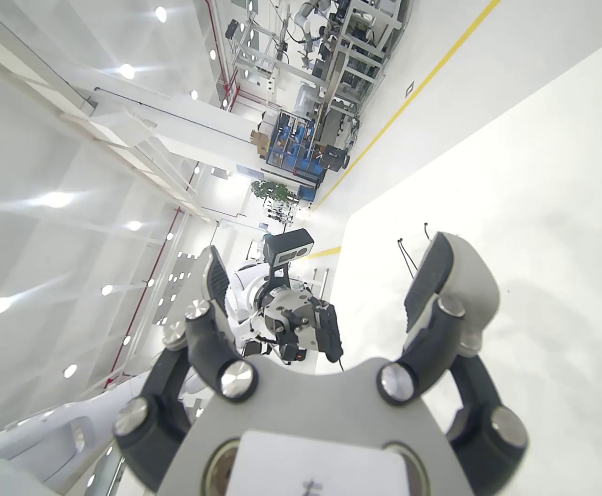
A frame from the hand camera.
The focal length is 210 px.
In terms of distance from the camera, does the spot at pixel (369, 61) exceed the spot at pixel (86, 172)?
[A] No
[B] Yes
A
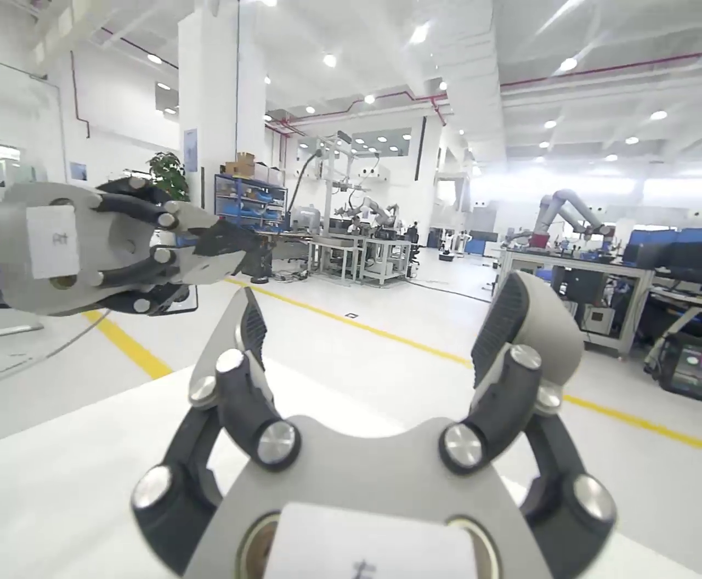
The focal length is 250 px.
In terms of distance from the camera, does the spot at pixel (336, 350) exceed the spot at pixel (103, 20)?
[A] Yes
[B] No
B
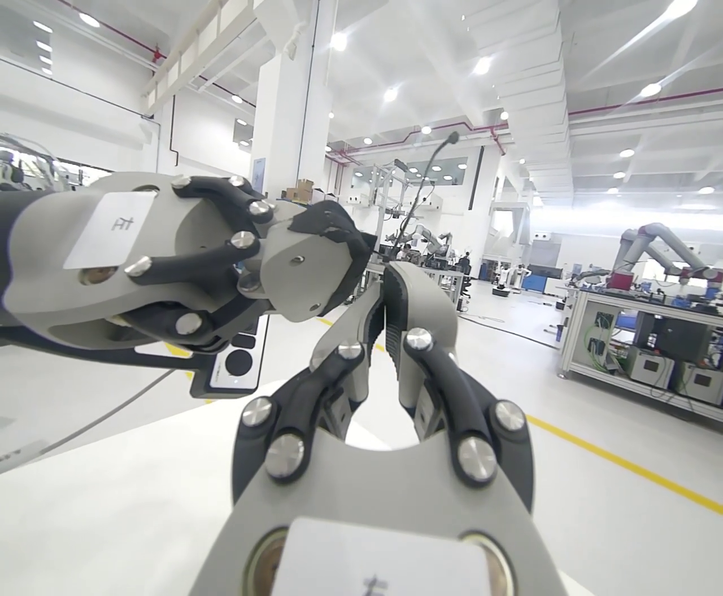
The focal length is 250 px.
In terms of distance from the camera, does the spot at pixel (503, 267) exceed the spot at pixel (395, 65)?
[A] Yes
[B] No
A
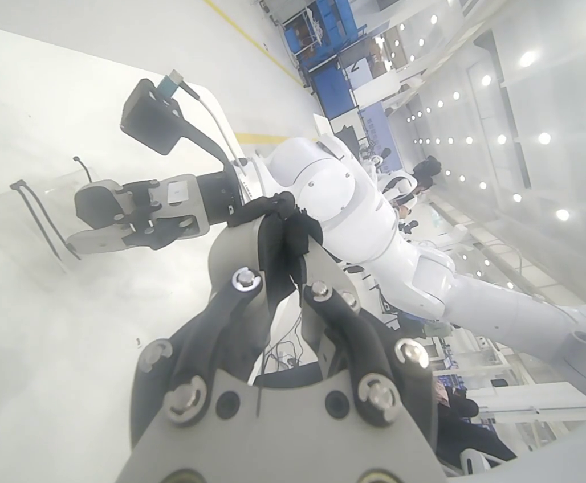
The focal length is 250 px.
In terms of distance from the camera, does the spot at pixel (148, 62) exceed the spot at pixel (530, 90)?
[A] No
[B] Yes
A
